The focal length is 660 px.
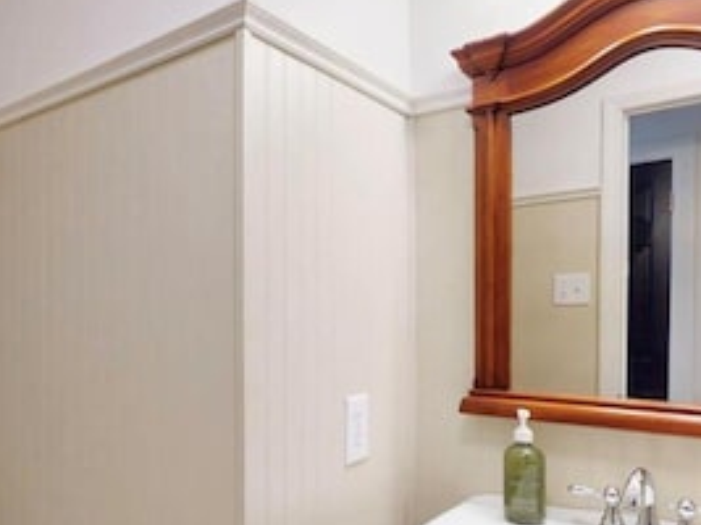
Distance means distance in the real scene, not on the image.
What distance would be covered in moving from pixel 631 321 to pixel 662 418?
185 millimetres

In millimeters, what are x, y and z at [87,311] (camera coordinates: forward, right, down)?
(1297, -550, 100)

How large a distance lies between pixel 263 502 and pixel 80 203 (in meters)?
0.72

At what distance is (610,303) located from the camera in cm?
145

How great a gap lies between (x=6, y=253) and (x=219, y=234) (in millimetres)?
702

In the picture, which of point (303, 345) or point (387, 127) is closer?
point (303, 345)

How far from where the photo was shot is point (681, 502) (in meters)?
1.31

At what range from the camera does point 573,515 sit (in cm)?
142

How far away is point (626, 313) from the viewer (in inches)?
56.3

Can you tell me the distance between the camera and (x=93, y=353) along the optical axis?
1.28 m

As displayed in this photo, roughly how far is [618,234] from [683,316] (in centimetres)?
19

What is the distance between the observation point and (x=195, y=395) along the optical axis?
3.73 ft

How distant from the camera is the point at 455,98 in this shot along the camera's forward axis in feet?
5.28

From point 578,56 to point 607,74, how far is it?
6 cm

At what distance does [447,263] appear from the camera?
1.61m

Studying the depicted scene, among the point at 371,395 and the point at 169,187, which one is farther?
the point at 371,395

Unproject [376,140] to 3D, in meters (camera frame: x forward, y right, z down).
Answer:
(1.53, 0.04, -0.26)

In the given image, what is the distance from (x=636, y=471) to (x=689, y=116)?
648mm

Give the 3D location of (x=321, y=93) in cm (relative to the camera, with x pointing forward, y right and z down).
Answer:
(134, -7, -33)

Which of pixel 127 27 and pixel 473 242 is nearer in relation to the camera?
pixel 127 27

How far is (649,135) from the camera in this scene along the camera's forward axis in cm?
144
